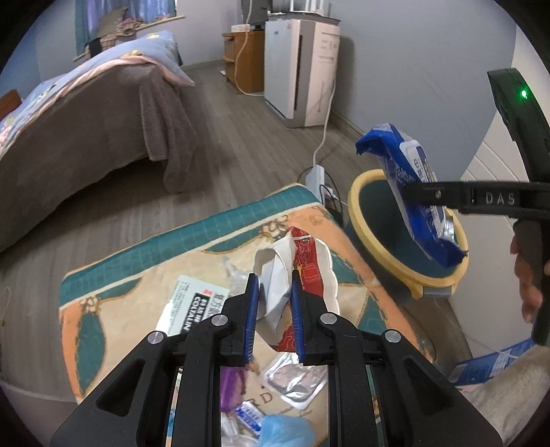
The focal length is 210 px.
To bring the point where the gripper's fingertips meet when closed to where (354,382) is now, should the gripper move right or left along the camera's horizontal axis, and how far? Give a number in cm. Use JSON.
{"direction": "right", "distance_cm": 2.2}

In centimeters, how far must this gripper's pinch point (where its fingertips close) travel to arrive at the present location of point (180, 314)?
15.5

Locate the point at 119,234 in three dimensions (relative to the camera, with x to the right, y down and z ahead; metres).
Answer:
(-0.525, 0.025, 0.574)

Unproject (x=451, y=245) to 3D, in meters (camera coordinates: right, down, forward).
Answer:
(0.155, 0.016, 0.139)

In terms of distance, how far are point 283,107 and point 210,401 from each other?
3.691 ft

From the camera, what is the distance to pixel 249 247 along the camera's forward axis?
0.298 metres

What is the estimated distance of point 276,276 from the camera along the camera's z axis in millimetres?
114

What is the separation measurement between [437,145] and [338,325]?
771 mm

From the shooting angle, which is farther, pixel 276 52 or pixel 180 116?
pixel 276 52

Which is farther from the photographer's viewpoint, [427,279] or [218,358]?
[427,279]

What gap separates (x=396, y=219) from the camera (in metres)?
0.444

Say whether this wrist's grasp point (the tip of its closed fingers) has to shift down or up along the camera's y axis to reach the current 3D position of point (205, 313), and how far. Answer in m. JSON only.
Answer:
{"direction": "down", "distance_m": 0.066}

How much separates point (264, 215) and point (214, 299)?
0.147m

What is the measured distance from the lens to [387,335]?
0.206 ft

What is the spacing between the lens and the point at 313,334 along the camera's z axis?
0.233ft

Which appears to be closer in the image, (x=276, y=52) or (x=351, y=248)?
(x=351, y=248)

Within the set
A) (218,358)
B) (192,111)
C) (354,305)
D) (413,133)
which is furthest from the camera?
(192,111)

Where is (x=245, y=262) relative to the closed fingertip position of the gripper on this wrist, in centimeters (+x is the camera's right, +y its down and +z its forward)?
(-4.1, 1.4, 15.5)

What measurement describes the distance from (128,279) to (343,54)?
45.85 inches

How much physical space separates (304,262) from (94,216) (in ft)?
2.892

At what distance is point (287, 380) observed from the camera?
19.7cm

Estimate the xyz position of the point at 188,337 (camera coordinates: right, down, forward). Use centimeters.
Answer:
(-3.1, 3.9, 6.3)

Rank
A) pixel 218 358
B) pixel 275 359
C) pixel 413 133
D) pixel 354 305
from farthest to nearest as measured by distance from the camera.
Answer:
pixel 413 133 > pixel 354 305 > pixel 275 359 > pixel 218 358

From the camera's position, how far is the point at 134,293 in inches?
9.65

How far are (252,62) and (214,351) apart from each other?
5.183 ft

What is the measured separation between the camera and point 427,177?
158 mm

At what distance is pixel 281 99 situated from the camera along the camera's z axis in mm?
937
